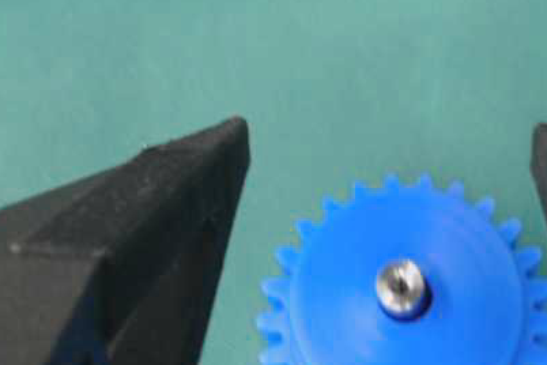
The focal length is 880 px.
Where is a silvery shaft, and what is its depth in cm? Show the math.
Position in the image: (402, 286)
Endpoints: (388, 263), (416, 318)
Size in pixels = √((416 - 388)² + (318 - 263)²) = 62 px
Real size ≈ 1.5 cm
Distance from the camera = focal length × real size / size in pixels = 880 × 1.5 / 62 = 21.3 cm
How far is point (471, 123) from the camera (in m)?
0.29
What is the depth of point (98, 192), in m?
0.11
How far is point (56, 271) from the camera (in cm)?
9.1
